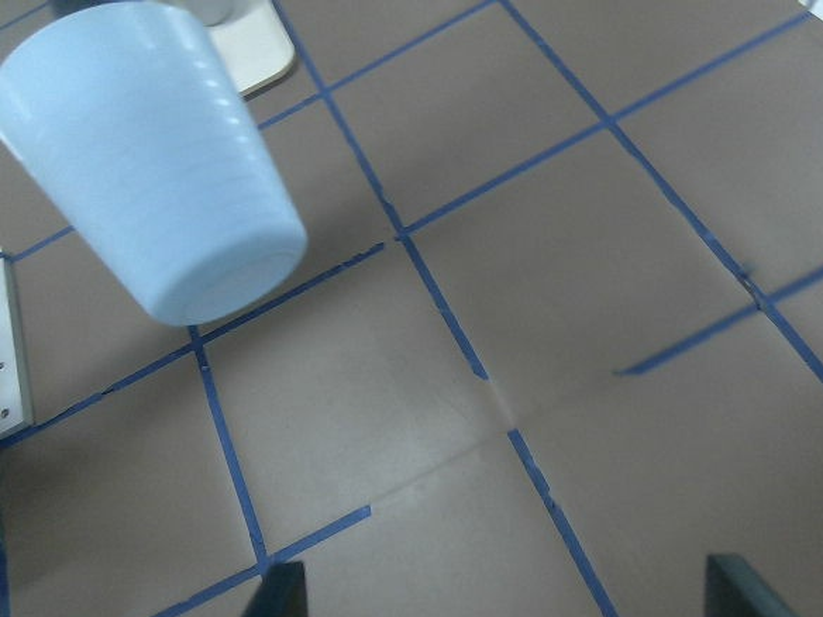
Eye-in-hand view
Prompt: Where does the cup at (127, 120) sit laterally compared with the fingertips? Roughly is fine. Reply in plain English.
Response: Centering the tool tip on the cup at (127, 120) calls for a sideways translation of 13 cm left.

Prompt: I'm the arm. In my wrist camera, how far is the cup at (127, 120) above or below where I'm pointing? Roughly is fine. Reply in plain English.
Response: To line the gripper up with the cup at (127, 120) in its own frame, it must move 13 cm up.

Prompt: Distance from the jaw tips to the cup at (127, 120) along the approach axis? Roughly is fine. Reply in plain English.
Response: Counting only the direction the gripper points, the cup at (127, 120) is ahead of the jaw tips by 8 cm.

